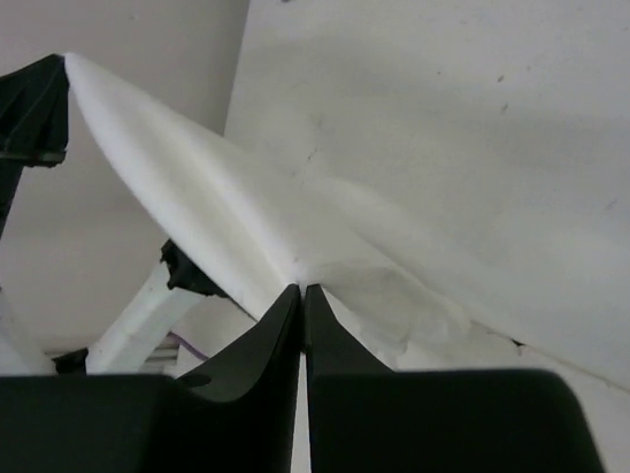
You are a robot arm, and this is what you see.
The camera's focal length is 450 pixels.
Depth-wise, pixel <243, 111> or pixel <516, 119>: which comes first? Pixel <516, 119>
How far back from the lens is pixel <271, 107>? 67.7 centimetres
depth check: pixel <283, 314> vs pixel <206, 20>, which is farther Pixel <206, 20>
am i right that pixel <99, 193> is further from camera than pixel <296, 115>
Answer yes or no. Yes
